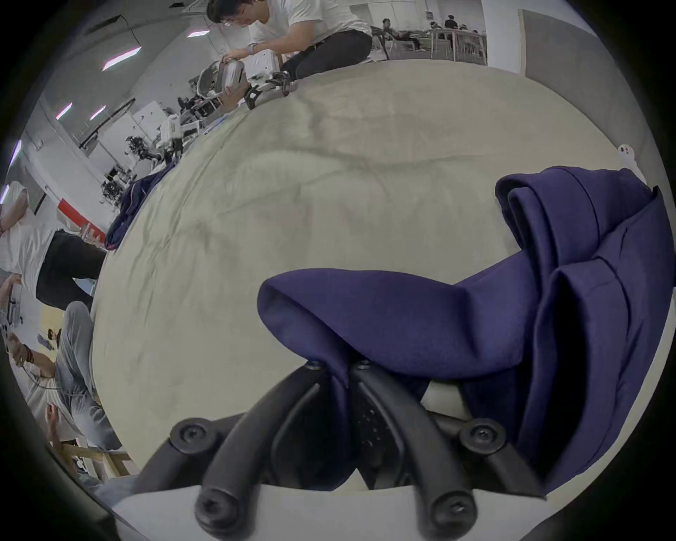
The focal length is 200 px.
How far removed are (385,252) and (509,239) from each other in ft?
0.327

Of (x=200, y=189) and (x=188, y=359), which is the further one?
(x=200, y=189)

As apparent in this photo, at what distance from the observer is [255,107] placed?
48.3 cm

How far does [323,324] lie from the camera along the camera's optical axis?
3.56 inches

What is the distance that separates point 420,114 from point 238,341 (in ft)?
1.117

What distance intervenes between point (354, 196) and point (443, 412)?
16.8cm

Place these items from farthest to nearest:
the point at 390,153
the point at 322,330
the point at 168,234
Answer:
the point at 168,234, the point at 390,153, the point at 322,330

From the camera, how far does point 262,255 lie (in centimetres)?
16.6

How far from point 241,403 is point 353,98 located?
18.30 inches

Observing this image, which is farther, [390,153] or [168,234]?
[168,234]

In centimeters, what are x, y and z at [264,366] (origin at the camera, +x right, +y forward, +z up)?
(-5.2, 12.5, -6.8)

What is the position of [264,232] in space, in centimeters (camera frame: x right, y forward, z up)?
(-6.9, 17.7, 3.6)

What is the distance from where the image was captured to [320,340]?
87 millimetres

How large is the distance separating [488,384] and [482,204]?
5.27 inches

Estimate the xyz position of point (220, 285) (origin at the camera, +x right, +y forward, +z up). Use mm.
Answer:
(-111, 168, -14)

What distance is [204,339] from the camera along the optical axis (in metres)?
0.149

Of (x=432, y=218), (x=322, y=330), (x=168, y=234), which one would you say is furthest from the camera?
(x=168, y=234)

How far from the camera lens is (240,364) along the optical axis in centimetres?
13.1

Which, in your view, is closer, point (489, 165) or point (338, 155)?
point (489, 165)

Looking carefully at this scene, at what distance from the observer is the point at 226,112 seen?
1.725ft

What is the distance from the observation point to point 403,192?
155mm

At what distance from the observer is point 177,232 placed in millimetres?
244

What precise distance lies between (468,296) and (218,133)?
745mm
